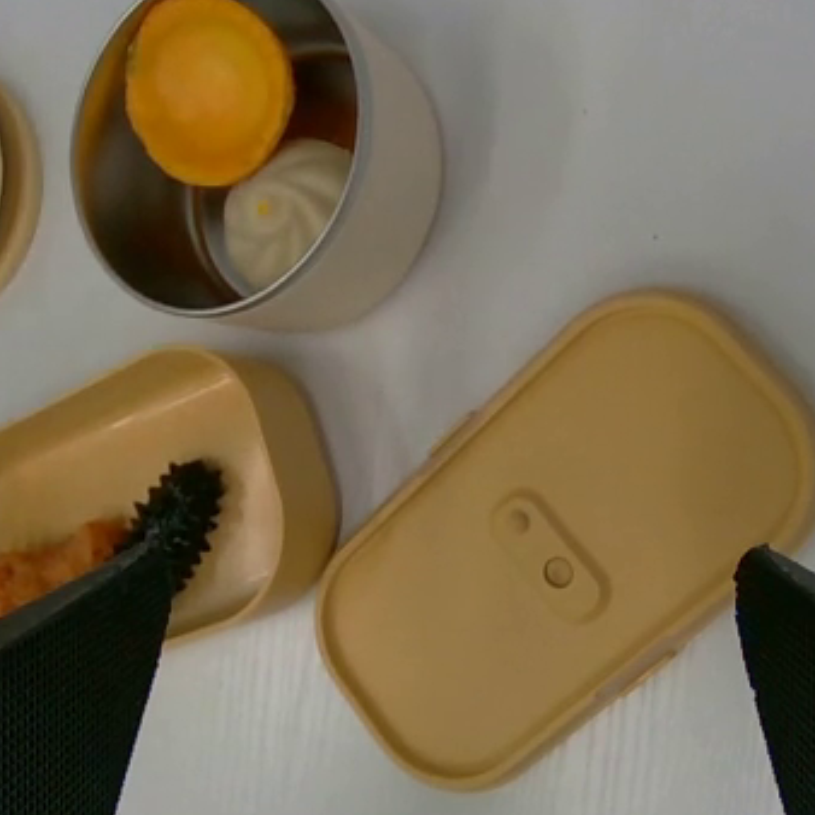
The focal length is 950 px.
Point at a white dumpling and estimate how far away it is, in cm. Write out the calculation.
Pixel: (280, 208)
Edges: (229, 261), (341, 148)
Size in the image = √((341 − 229)² + (261 − 148)²) = 159 px
Physical size ≈ 5.6 cm
Distance = focal length × physical size ÷ size in the image = 950 × 5.6 ÷ 159 = 33.5 cm
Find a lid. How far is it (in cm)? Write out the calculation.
Pixel: (570, 536)
Edges: (365, 717), (765, 362)
Size in the image = √((765 − 365)² + (717 − 362)²) = 535 px
Physical size ≈ 18.4 cm
Distance = focal length × physical size ÷ size in the image = 950 × 18.4 ÷ 535 = 32.7 cm
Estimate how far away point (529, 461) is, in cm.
31.4
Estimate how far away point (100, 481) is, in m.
0.388
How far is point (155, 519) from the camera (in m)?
0.357
